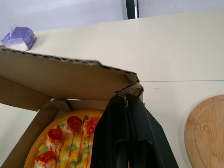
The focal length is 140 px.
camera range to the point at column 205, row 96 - 258 mm
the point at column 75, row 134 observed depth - 237 mm
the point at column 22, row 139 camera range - 227 mm
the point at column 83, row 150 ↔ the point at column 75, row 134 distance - 32 mm
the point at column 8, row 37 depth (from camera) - 527 mm
